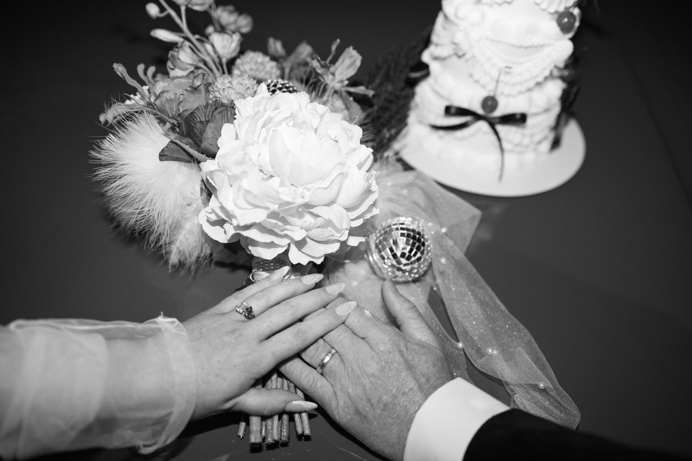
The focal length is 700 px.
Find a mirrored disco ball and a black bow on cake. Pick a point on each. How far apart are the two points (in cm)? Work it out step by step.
Mirrored disco ball: pixel (400, 249), depth: about 76.8 cm
Black bow on cake: pixel (487, 120), depth: about 88.6 cm
Gap in the image plane: about 19.8 cm
Depth gap = 88.6 - 76.8 = 11.8 cm
Straight-line distance = sqrt(gap in the image plane^2 + depth gap^2) = sqrt(19.8^2 + 11.8^2) = 23.0 cm
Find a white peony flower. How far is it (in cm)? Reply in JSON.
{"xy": [288, 179], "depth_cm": 64.1}
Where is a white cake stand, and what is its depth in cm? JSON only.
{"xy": [514, 179], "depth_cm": 95.2}
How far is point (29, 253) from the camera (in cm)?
79.4
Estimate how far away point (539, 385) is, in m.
0.729
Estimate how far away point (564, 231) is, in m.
0.917
